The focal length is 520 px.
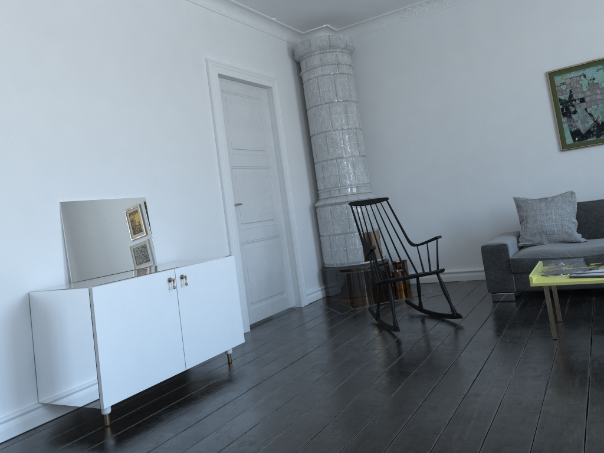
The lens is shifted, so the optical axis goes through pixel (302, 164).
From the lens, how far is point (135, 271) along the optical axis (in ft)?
19.8

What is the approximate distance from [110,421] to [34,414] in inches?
18.9

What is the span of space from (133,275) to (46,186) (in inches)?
109

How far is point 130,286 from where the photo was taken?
2.90 m

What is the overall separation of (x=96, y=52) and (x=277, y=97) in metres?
2.32

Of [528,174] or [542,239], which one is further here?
[528,174]

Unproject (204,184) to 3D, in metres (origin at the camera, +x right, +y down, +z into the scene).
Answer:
(-0.83, 0.17, 4.44)

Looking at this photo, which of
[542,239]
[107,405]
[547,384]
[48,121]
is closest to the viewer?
[547,384]

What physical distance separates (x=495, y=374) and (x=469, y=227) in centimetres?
305

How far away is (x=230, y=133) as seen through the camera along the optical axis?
4.96 metres

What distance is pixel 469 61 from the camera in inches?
221

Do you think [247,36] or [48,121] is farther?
[247,36]

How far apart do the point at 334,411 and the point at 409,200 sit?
3.69 m

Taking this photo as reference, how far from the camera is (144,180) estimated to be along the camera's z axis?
3.87 m

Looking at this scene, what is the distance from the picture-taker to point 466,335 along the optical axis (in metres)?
3.48

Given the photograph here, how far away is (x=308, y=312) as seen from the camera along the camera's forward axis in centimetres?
504

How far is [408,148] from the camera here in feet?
19.5

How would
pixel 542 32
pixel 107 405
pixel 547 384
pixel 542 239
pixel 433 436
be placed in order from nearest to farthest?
pixel 433 436
pixel 547 384
pixel 107 405
pixel 542 239
pixel 542 32

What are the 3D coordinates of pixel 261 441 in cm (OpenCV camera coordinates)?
(-18, 121, 227)

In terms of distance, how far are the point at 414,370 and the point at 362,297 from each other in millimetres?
2534

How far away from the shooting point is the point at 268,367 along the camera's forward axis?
3381 mm

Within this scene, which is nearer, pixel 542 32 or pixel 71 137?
pixel 71 137

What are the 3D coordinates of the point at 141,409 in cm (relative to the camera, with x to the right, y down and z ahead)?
(-90, 137, 291)
